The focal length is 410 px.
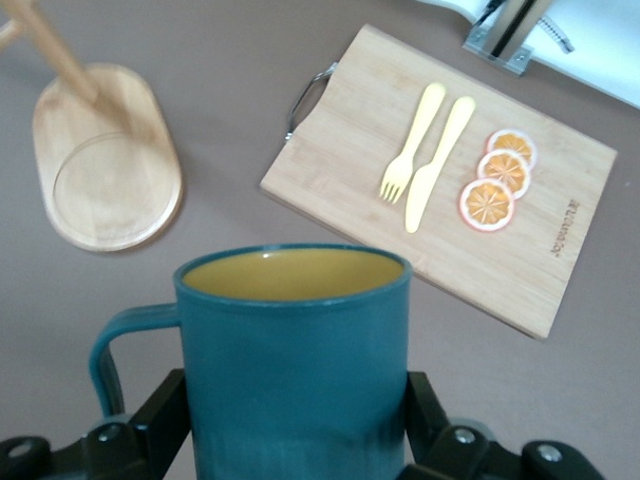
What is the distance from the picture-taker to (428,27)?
20.01 inches

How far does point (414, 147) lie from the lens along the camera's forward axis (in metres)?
0.436

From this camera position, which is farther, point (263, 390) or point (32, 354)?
point (32, 354)

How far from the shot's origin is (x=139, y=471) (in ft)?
0.283

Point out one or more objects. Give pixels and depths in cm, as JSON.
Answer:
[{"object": "cup", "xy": [295, 346], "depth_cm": 10.8}]

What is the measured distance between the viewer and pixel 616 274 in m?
0.435

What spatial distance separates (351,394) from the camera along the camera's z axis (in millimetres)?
116

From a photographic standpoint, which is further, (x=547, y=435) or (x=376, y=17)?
(x=376, y=17)

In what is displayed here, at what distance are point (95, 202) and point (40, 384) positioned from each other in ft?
0.594

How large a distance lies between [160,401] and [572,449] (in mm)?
117

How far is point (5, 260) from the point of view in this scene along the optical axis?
408mm

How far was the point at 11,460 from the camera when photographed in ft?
0.314

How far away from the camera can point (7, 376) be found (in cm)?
38.0

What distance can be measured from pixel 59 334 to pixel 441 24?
0.554m

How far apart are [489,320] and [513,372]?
0.056 meters

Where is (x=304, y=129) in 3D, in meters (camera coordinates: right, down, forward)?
(-0.016, -0.120, 0.446)

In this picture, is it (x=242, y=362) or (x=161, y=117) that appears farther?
(x=161, y=117)

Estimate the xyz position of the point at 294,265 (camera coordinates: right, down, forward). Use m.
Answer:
(-0.011, 0.010, 0.168)
